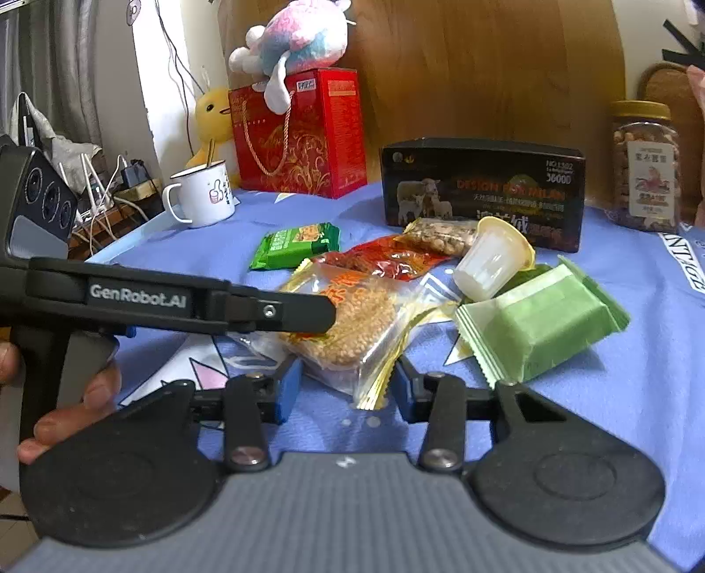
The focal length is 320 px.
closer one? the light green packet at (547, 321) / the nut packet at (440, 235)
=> The light green packet.
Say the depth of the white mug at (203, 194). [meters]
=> 0.432 meters.
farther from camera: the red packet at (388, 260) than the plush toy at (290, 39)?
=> Nope.
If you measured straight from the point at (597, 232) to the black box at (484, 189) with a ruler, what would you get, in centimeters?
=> 14.7 centimeters.
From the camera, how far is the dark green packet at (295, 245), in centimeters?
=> 28.6 centimeters.
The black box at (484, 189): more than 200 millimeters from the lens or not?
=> Yep.
